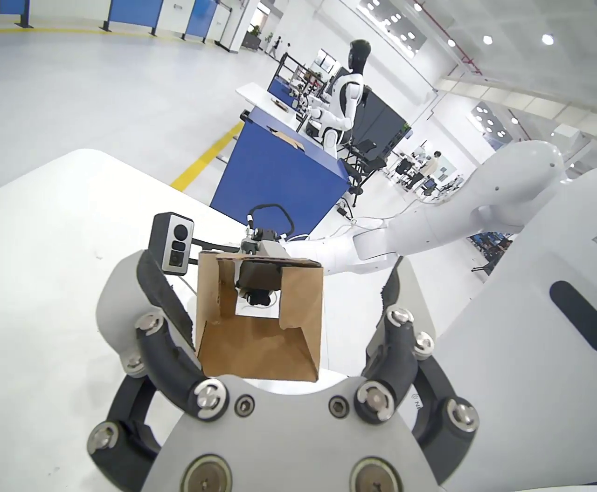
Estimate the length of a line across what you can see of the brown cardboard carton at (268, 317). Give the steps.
True span ≈ 8.1 cm
Opposite edges: (197, 313), (320, 320)
Span in pixels = √((320 - 197)² + (320 - 313)²) = 123 px
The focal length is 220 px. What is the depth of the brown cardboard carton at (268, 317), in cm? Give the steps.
Depth = focal length · true span / span in pixels = 220 · 8.1 / 123 = 14.5 cm
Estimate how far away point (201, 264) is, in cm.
13.7
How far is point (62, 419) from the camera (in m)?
0.250
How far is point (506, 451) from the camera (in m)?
0.196
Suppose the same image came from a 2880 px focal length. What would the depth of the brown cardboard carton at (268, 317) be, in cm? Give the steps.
Depth = focal length · true span / span in pixels = 2880 · 8.1 / 123 = 189.7 cm
